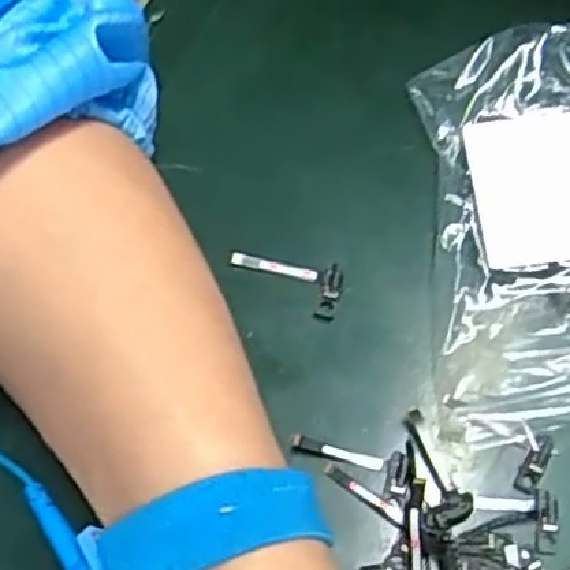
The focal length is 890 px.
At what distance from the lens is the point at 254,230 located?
0.958 ft

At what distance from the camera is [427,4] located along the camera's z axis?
32.8cm

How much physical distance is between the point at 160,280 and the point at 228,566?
0.074 meters

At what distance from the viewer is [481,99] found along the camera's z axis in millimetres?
293

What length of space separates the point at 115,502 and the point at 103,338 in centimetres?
3.9

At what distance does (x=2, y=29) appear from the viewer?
0.239 m

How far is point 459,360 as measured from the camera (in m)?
0.272

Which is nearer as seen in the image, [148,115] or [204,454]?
[204,454]

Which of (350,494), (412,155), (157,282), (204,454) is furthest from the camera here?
(412,155)

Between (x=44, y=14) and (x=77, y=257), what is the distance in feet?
0.224

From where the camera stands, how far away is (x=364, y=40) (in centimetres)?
32.2

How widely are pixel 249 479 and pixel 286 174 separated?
130mm

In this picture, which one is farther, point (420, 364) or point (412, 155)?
point (412, 155)

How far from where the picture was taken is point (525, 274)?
0.897ft

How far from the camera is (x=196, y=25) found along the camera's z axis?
0.333 meters

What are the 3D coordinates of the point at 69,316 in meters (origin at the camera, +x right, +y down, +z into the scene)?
(-0.051, 0.008, 0.219)

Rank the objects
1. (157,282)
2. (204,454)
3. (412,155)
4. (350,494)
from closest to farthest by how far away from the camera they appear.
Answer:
(204,454) < (157,282) < (350,494) < (412,155)

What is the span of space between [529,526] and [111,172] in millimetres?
153

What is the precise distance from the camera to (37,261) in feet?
0.734

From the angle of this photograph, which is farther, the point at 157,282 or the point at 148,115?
the point at 148,115

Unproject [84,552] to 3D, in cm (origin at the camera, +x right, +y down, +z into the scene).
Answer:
(-4.9, 6.6, 22.0)

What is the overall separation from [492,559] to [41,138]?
0.167m

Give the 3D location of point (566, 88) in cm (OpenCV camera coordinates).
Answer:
(9.2, -6.5, 29.3)
